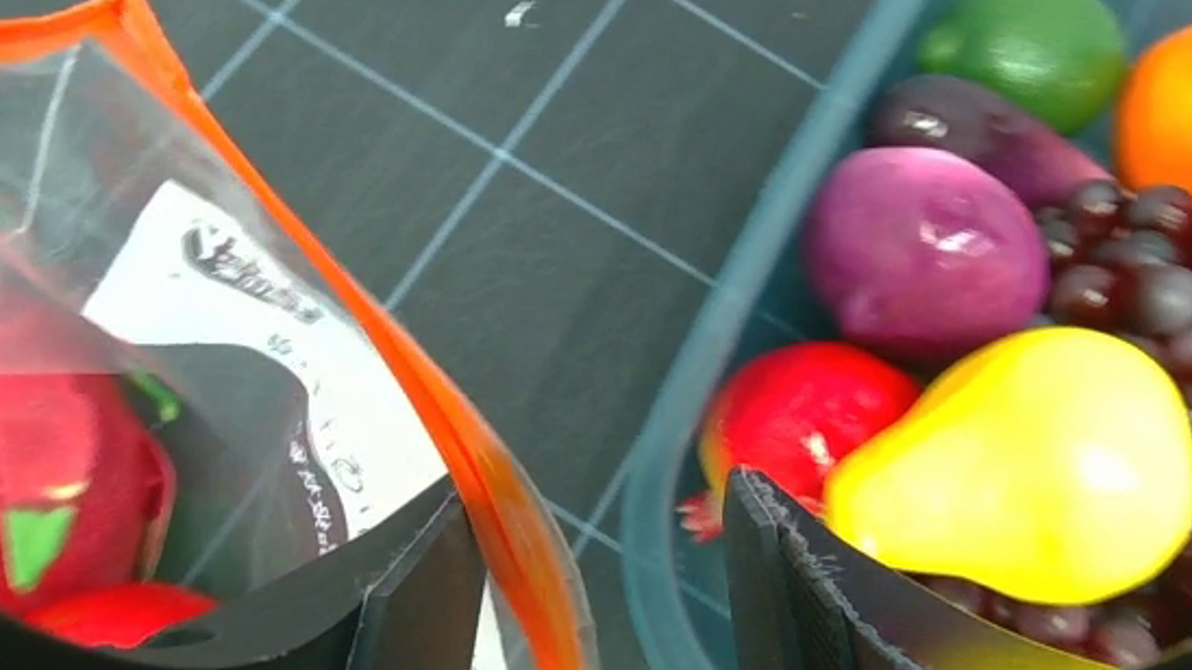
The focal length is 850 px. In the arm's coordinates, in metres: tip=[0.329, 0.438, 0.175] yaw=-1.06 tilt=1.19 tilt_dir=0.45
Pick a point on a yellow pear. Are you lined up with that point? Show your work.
Yellow pear: pixel (1038, 479)
Where the gripper would land if it went straight down: (542, 580)
Gap right in the image ≈ 0.105 m
Gap up in the image ≈ 0.013 m
Image right, in the arm's axes = (cos(yaw), sin(yaw)) = (cos(-1.06), sin(-1.06)) = (0.489, -0.872)
Image up, in the arm's axes = (-sin(yaw), cos(yaw)) = (0.872, 0.489)
Move = gap right × image right + gap up × image up = 0.105 × (0.489, -0.872) + 0.013 × (0.872, 0.489) = (0.063, -0.085) m
Goal = tip + move = (0.329, 0.438) + (0.063, -0.085) = (0.392, 0.353) m
Length of the move = √(0.063² + (-0.085)²) = 0.106 m
Lined up (within 0.02 m)? 0.106 ≥ 0.02, so no
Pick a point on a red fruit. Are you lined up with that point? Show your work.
Red fruit: pixel (805, 403)
Where the gripper would land if it went straight down: (542, 580)
Gap right in the image ≈ 0.072 m
Gap up in the image ≈ 0.046 m
Image right, in the arm's axes = (cos(yaw), sin(yaw)) = (cos(-1.06), sin(-1.06)) = (0.489, -0.872)
Image up, in the arm's axes = (-sin(yaw), cos(yaw)) = (0.872, 0.489)
Move = gap right × image right + gap up × image up = 0.072 × (0.489, -0.872) + 0.046 × (0.872, 0.489) = (0.075, -0.040) m
Goal = tip + move = (0.329, 0.438) + (0.075, -0.040) = (0.404, 0.398) m
Length of the move = √(0.075² + (-0.040)²) = 0.085 m
Lined up (within 0.02 m)? 0.085 ≥ 0.02, so no
